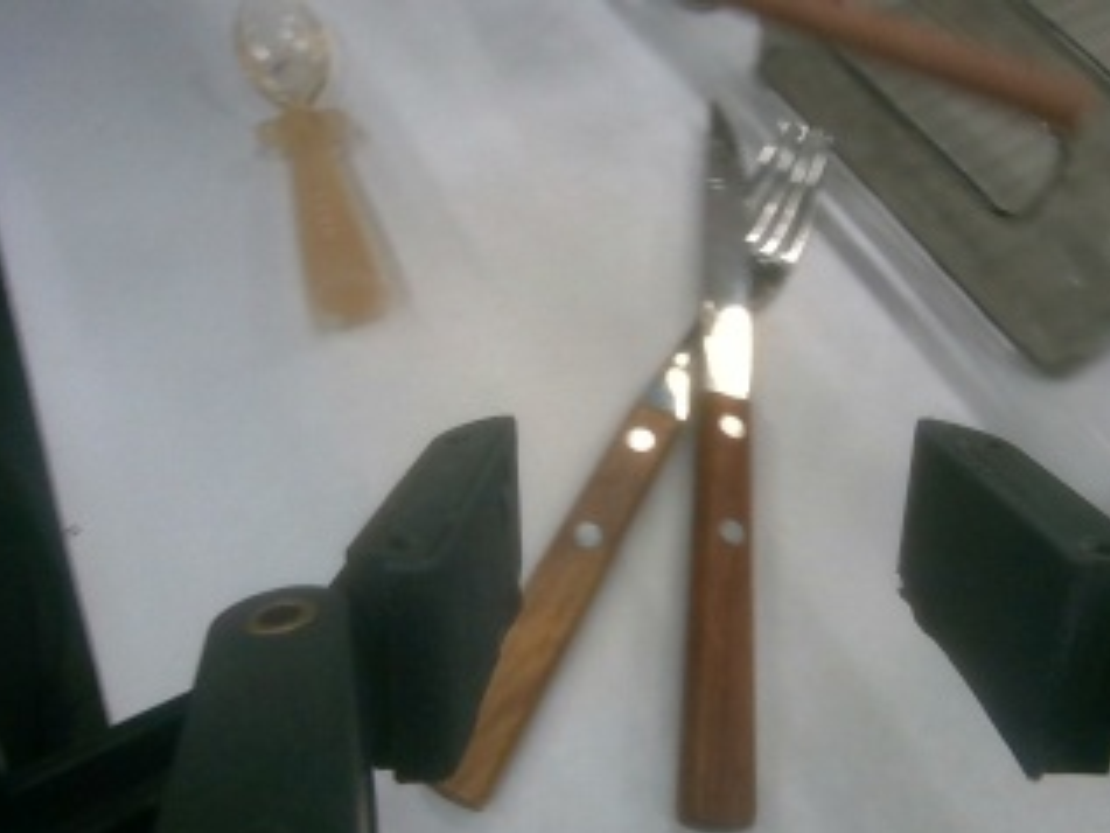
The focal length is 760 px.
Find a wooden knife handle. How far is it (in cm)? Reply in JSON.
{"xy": [719, 740], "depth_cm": 15.6}
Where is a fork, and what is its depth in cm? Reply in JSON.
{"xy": [576, 565], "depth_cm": 17.2}
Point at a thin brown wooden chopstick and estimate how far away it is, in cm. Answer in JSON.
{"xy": [1055, 96], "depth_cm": 16.5}
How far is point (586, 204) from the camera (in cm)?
23.4
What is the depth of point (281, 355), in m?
0.21
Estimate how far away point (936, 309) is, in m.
0.22
